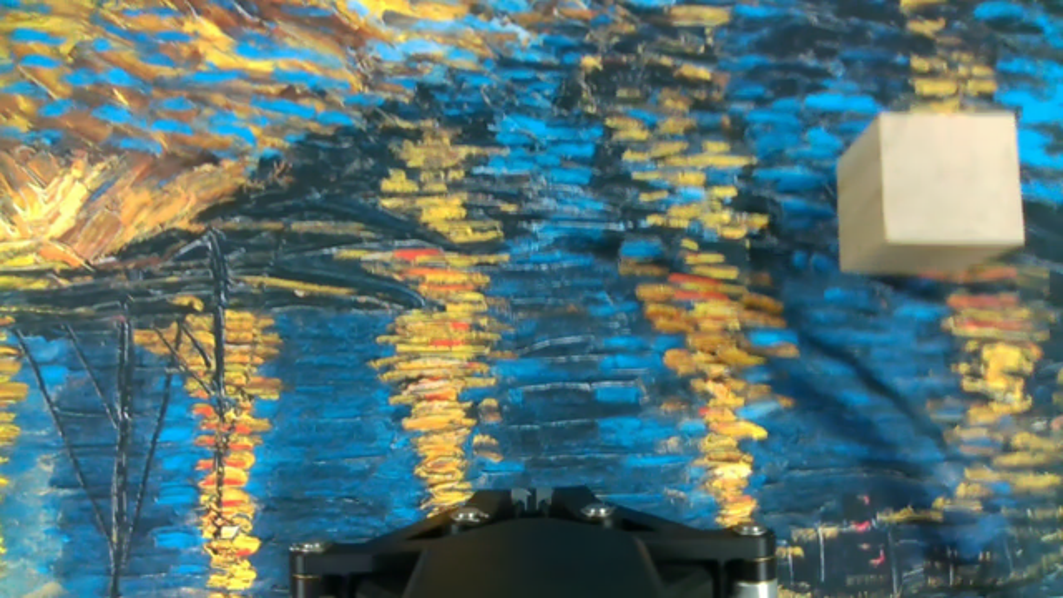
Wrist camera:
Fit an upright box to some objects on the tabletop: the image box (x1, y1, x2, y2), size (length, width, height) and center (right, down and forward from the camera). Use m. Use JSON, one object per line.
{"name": "wooden cube", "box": [837, 113, 1025, 274], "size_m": [0.062, 0.061, 0.060], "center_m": [0.181, -0.045, 0.353]}

